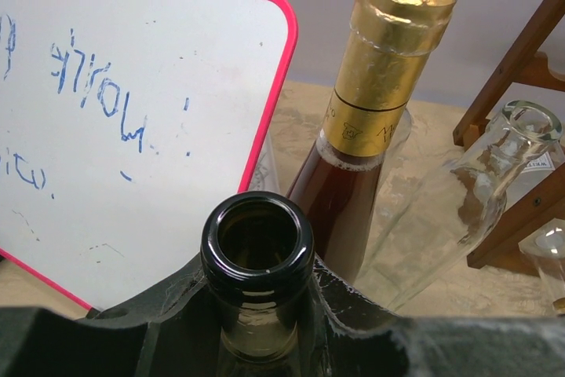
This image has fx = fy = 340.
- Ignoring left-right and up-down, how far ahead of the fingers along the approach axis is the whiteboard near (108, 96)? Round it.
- About 6 in, forward only.
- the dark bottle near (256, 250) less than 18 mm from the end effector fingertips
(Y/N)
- N
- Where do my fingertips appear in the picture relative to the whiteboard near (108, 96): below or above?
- In the picture, the fingertips are below the whiteboard near (108, 96).
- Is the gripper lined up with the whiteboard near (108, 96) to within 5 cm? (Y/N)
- N
